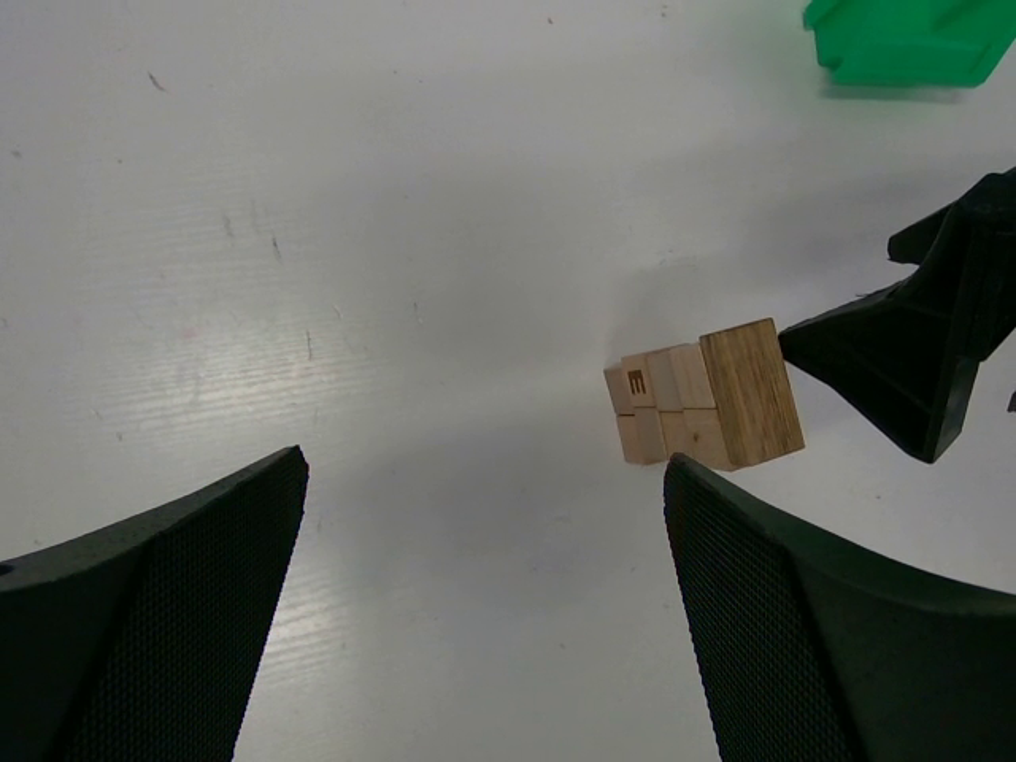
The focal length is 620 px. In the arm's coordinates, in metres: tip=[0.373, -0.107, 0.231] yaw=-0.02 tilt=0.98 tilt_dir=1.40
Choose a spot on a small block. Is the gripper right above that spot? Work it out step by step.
Small block: at (637, 369)
Where the gripper would land: (415, 445)
Error right in the picture: about 0.117 m
Error up in the picture: about 0.043 m
Picture right, in the arm's axes = (cos(yaw), sin(yaw)) = (cos(-0.02), sin(-0.02)) = (1.000, -0.020)
Picture up, in the arm's axes = (-sin(yaw), cos(yaw)) = (0.020, 1.000)
Move = error right * picture right + error up * picture up = 0.117 * (1.000, -0.020) + 0.043 * (0.020, 1.000) = (0.118, 0.041) m
Target = tip + move = (0.373, -0.107) + (0.118, 0.041) = (0.491, -0.066) m
Length of the move = sqrt(0.118^2 + 0.041^2) = 0.125 m
Lined up (within 0.02 m)? 0.125 >= 0.02, so no
